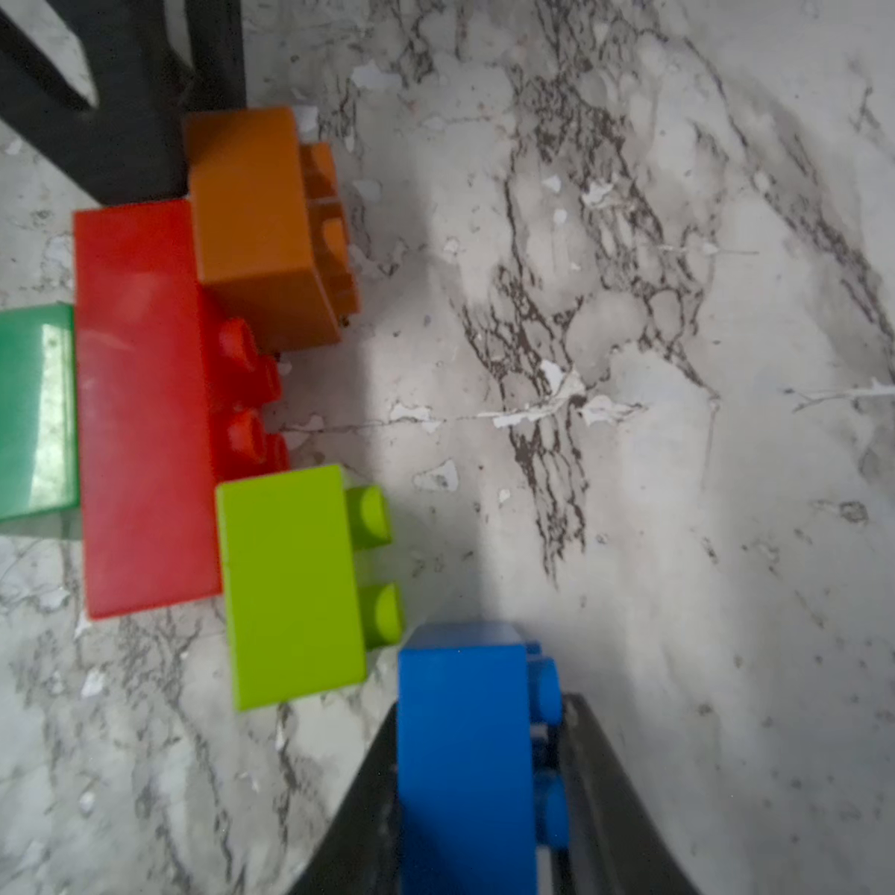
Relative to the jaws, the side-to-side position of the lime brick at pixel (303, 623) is 2.6 centimeters left.
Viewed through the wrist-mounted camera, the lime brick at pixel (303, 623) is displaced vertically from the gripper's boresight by 3.3 centimeters up.
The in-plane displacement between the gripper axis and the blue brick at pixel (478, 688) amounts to 0.0 centimeters right and 2.0 centimeters up.
